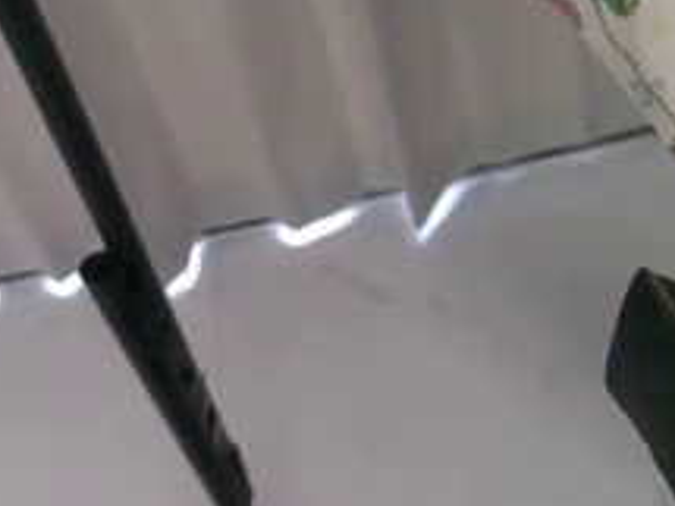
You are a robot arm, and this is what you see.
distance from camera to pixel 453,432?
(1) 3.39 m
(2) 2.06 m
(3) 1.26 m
3
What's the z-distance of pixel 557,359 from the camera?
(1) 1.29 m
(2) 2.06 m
1
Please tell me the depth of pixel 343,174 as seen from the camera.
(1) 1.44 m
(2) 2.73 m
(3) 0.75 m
1
